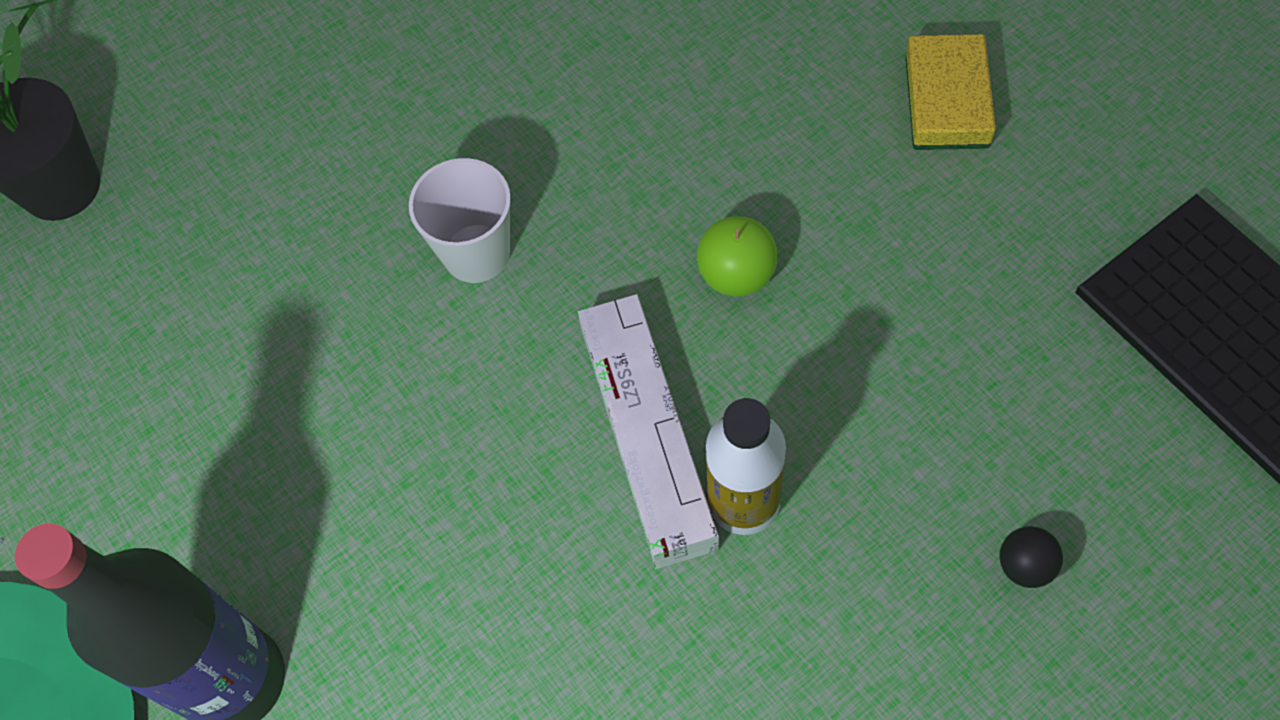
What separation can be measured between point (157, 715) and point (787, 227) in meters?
0.60

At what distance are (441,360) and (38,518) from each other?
32.3 centimetres

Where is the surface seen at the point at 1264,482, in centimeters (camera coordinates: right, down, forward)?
(45.1, 8.8, 100.5)

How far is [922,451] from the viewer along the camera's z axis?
1.03 m

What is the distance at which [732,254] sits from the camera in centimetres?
104.6

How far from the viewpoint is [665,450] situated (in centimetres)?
100.3

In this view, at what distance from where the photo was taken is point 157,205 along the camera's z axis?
1.16 m

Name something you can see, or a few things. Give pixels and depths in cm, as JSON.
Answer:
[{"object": "ball", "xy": [1031, 557], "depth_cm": 94.9}, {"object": "box", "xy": [648, 432], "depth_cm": 101.0}]

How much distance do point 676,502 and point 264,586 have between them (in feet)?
1.01

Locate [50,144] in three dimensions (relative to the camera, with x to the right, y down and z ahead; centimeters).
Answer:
(-46.0, -16.8, 108.7)

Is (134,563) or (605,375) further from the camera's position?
(605,375)

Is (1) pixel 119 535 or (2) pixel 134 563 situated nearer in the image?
(2) pixel 134 563

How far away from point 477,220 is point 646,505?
0.29m

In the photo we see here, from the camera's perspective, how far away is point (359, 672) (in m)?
0.98

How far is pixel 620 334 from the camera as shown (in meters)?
1.04

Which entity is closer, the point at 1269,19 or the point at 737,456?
the point at 737,456

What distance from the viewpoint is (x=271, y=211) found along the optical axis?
1.15 m

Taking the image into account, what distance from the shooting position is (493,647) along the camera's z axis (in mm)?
986
